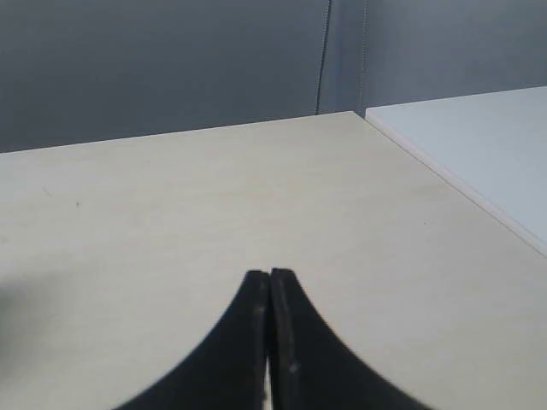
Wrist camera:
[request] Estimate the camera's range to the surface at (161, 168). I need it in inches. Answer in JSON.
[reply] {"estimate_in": 22.3}
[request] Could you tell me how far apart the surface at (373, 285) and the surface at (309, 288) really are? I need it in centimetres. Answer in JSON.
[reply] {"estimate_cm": 5.8}
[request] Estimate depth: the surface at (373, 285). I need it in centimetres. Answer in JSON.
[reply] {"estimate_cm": 37.8}
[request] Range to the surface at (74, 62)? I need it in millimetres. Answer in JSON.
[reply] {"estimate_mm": 785}
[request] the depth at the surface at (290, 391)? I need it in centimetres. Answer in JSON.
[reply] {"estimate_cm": 6.4}
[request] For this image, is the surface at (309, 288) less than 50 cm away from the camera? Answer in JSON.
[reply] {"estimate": true}
